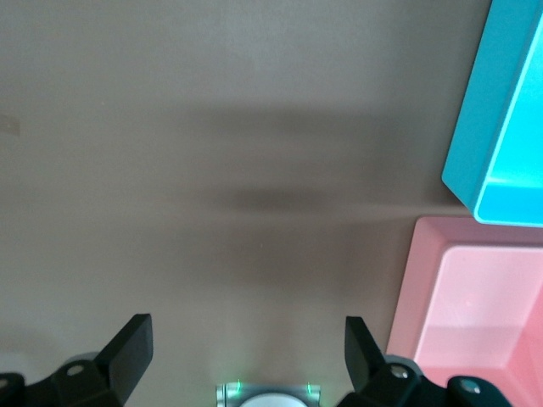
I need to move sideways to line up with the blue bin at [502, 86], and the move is 0.239 m to the right.
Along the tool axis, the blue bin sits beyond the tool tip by 0.174 m.
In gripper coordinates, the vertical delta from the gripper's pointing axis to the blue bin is 0.157 m up.
